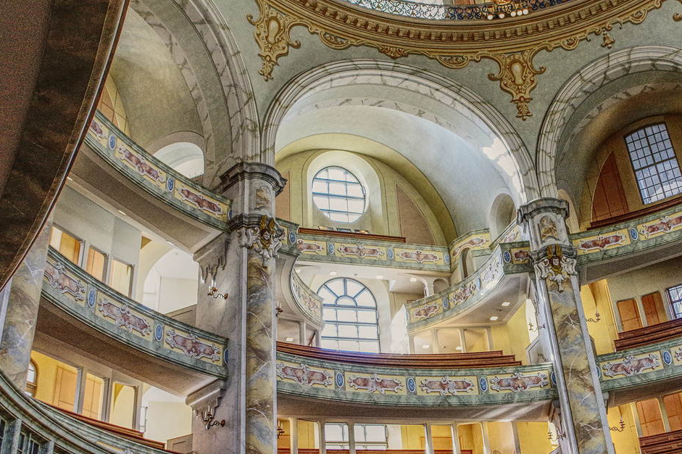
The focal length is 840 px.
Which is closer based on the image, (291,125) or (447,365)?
(447,365)

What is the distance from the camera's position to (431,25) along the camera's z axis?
78.1ft

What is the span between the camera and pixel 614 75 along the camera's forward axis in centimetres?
2346

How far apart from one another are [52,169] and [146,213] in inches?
551

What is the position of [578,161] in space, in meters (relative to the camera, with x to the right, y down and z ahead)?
(7.47, -2.07, 25.81)

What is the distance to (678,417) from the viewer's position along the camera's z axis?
22.2m

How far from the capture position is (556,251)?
21316 millimetres

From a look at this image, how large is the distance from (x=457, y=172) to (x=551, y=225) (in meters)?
6.53

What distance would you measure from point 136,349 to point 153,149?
7656 mm

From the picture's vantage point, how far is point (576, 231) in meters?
24.8

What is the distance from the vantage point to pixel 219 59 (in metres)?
20.7

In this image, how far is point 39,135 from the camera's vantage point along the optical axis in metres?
4.69

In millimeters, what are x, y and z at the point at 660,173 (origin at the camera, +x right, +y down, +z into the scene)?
(9873, -1654, 25120)

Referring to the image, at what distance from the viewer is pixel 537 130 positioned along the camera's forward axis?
76.6 ft

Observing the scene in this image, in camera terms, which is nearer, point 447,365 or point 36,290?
point 36,290

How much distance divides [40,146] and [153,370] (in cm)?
1306

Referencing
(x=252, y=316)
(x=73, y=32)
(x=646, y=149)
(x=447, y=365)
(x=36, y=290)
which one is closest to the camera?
(x=73, y=32)

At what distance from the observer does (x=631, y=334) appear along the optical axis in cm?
2250

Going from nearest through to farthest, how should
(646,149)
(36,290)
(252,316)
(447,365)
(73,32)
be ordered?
(73,32) → (36,290) → (252,316) → (447,365) → (646,149)

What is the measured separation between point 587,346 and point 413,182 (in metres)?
11.3

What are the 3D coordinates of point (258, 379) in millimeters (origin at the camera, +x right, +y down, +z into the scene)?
(-1643, 3078, 17170)

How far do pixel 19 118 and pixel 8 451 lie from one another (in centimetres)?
746

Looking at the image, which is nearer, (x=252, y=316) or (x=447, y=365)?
(x=252, y=316)
